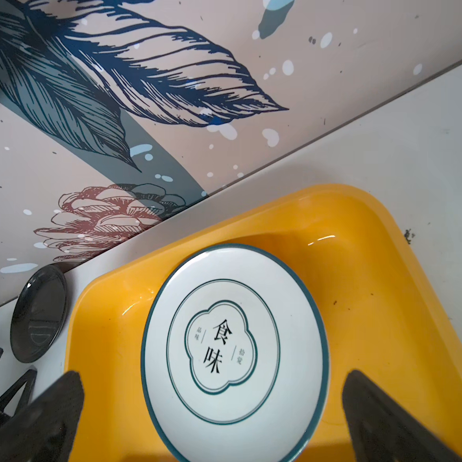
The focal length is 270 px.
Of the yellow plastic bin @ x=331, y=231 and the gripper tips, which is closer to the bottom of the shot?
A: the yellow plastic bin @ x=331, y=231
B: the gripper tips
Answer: B: the gripper tips
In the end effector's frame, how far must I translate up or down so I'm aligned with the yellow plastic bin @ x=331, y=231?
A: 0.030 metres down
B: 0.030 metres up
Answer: A: 0.030 metres down
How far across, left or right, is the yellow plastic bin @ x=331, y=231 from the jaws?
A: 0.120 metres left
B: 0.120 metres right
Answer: B: 0.120 metres right
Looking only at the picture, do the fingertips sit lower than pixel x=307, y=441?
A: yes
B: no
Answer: B: no
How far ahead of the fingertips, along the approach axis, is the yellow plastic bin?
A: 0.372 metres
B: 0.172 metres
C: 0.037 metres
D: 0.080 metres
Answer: B: 0.172 metres
